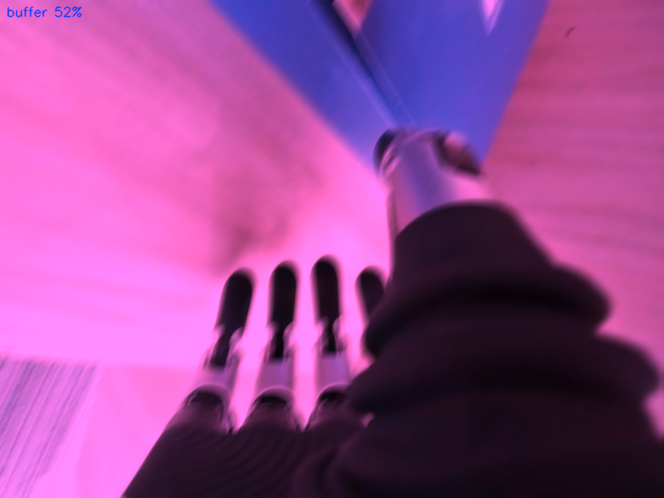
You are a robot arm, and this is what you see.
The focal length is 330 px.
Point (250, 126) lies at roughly 0.113m from the camera.
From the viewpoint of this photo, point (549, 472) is 0.035m away.
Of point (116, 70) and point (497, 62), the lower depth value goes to point (116, 70).
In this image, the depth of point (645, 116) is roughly 0.202m.
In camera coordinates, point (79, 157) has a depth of 0.084m.
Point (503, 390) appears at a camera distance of 0.043m.
